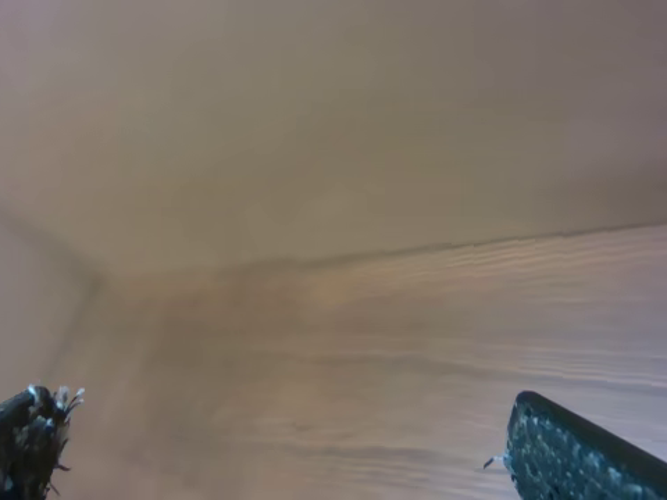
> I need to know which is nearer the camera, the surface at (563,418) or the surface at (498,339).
surface at (563,418)
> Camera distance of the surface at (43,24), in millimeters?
465
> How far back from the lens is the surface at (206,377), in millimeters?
730
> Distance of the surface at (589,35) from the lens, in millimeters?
344
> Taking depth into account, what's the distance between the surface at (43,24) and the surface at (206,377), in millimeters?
543
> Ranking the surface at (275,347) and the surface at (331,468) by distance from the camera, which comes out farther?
surface at (275,347)
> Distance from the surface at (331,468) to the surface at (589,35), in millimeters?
481
